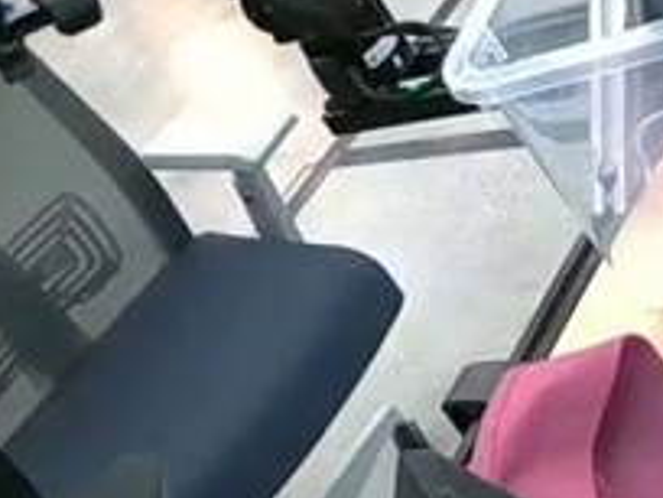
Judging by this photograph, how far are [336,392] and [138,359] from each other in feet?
1.030

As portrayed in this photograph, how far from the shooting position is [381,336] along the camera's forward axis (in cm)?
123.6

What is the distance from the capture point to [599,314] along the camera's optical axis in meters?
0.525

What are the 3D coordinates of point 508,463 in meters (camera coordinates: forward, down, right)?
(0.421, 0.085, 0.068)

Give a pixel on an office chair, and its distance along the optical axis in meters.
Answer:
(102, 343), 1.473 meters

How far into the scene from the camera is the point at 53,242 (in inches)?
56.95

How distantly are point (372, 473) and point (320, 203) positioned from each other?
1.082m

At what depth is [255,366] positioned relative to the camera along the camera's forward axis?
3.962ft

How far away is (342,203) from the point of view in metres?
2.603

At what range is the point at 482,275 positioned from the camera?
6.737ft

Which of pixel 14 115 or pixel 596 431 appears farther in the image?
pixel 14 115

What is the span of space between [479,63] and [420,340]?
1562mm

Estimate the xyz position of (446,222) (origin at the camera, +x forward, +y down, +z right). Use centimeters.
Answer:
(227.1, -5.1, 23.2)

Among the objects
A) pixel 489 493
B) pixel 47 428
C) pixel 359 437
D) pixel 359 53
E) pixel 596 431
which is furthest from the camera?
pixel 359 437

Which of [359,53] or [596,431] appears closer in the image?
[596,431]

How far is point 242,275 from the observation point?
138.9cm

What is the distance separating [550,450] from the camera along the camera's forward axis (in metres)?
0.424

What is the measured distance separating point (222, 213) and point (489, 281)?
2.137 ft
